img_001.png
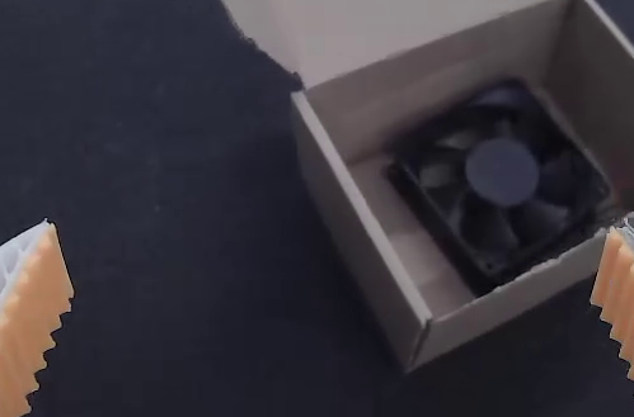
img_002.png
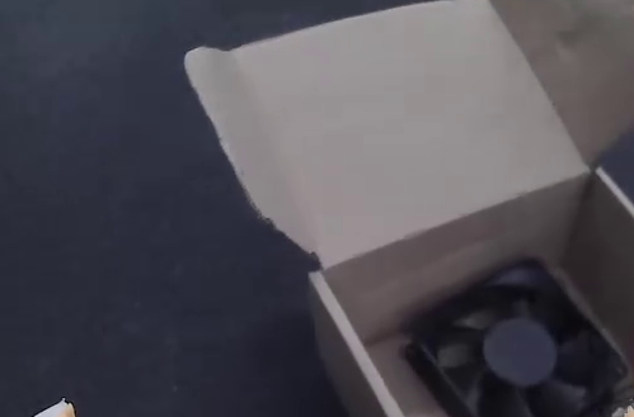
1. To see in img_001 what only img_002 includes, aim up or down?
up
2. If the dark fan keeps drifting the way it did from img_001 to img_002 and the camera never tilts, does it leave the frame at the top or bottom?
bottom
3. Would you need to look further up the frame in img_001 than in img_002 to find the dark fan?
yes
